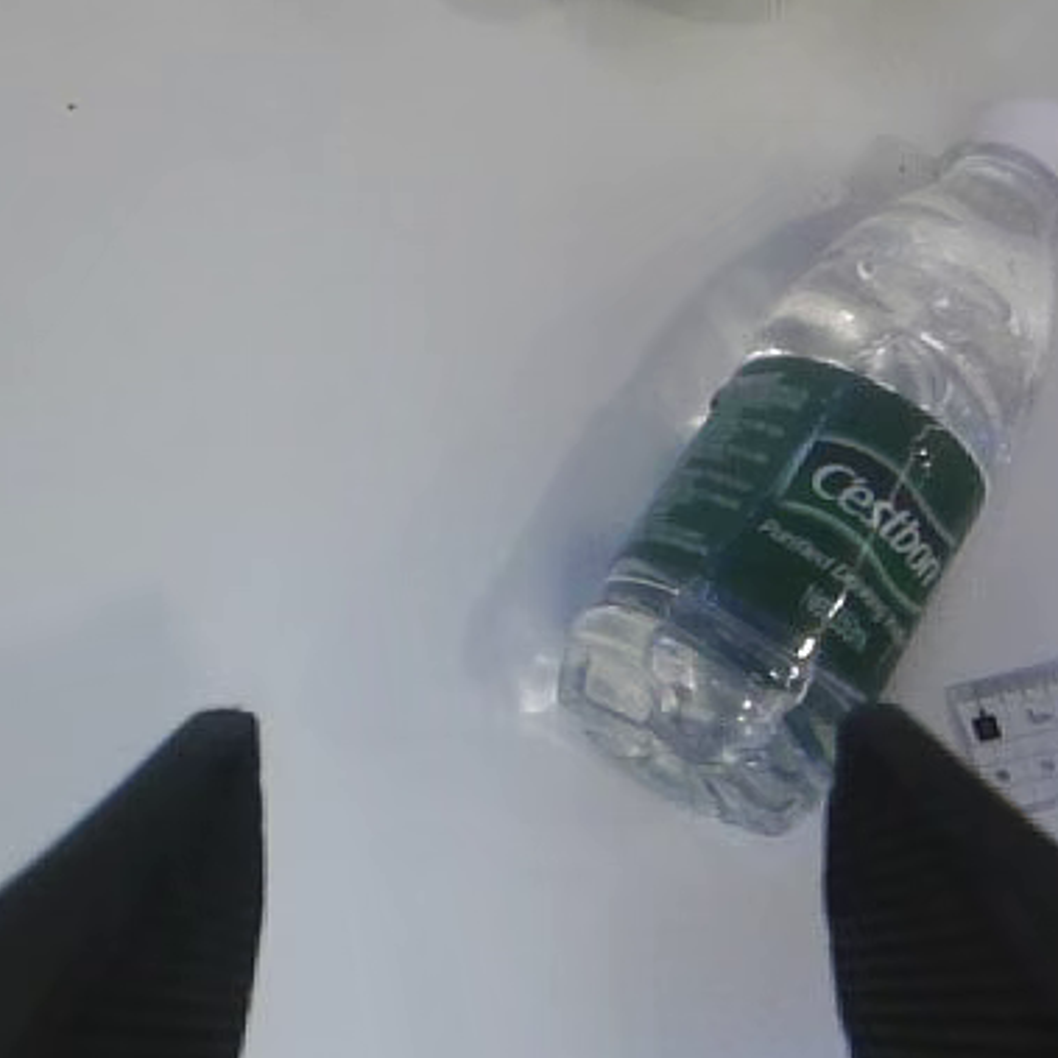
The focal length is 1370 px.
Query: Pushing the bottle located at (777, 573) leftward: does that bring it nearer the image centre?
Result: yes
Query: Taking x to grow rightward, would the offset dx = x_centre - x_object for the bottle located at (777, 573) be positive or negative?
Result: negative
